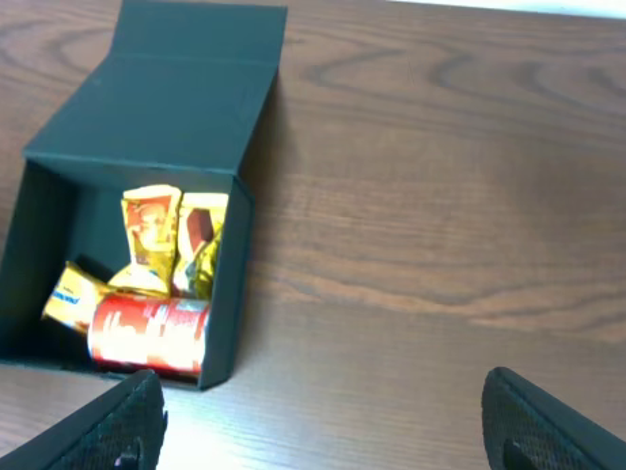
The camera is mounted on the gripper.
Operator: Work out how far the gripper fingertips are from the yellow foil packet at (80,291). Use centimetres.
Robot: approx. 39.9 cm
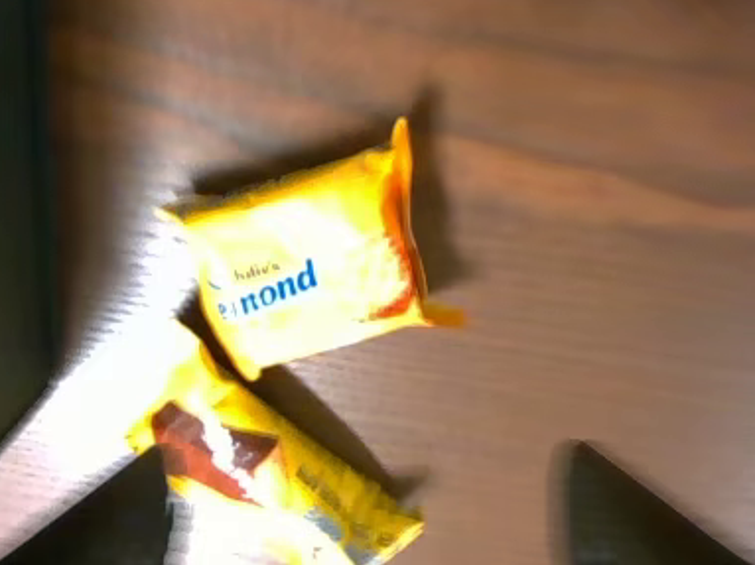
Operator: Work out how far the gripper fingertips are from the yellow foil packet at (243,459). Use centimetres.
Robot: approx. 11.9 cm
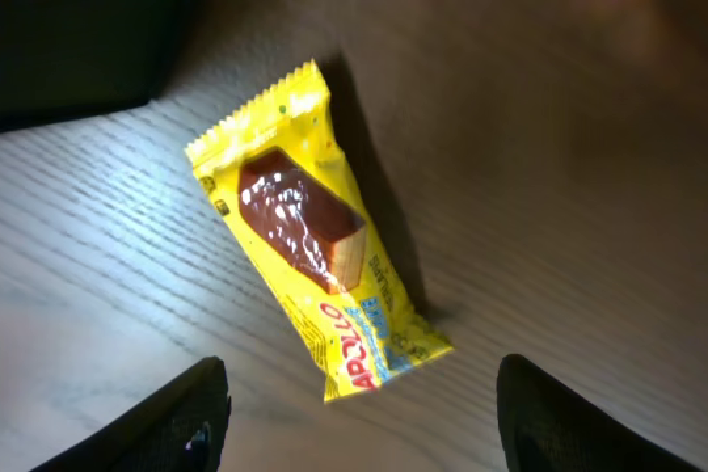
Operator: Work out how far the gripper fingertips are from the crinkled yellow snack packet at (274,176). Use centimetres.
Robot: approx. 7.0 cm
